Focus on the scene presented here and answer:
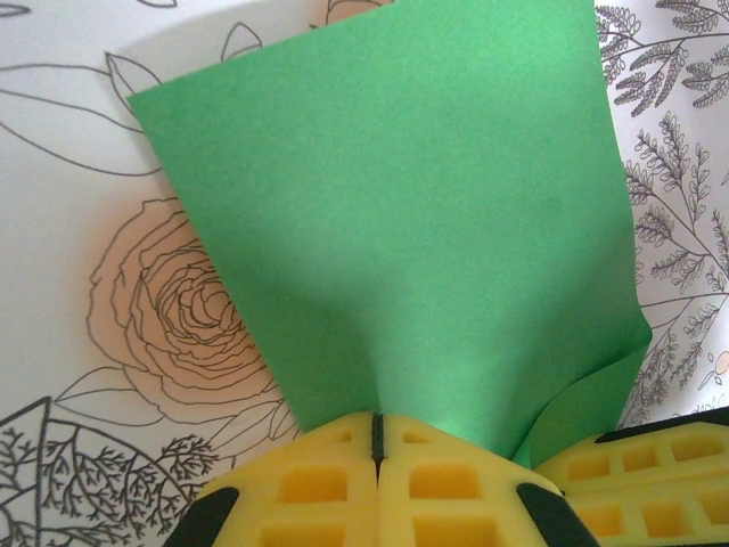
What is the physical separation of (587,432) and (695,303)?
2.29 inches

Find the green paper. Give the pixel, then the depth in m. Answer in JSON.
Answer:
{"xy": [399, 228], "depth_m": 0.086}

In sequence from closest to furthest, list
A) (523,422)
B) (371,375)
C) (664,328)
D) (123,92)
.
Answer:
(123,92) < (371,375) < (523,422) < (664,328)

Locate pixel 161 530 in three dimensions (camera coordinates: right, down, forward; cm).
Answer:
(-3.8, 4.6, 7.9)

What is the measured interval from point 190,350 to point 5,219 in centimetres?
3.2

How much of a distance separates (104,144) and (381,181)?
4.5 centimetres

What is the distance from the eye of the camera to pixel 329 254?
0.081 metres

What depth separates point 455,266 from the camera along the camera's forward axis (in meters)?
0.095

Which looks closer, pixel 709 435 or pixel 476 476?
pixel 476 476

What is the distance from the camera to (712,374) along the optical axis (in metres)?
0.154

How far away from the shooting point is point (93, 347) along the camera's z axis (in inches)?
2.72

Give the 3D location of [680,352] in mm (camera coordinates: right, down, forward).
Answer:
(101, 25, 143)

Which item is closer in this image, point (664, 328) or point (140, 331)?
point (140, 331)

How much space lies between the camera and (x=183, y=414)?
77 mm

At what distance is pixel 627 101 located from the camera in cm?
11.0

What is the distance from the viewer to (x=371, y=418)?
8.7 centimetres

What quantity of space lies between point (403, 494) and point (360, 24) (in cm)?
7.4

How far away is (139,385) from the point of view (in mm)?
73
